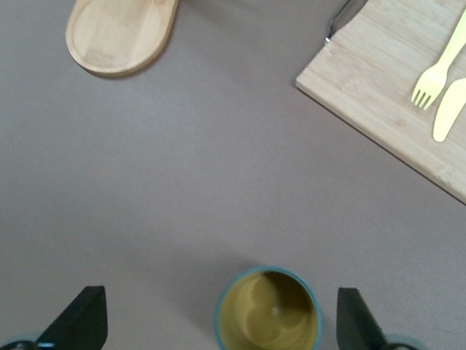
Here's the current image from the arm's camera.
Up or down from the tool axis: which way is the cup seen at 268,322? down
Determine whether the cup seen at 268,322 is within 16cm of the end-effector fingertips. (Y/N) N
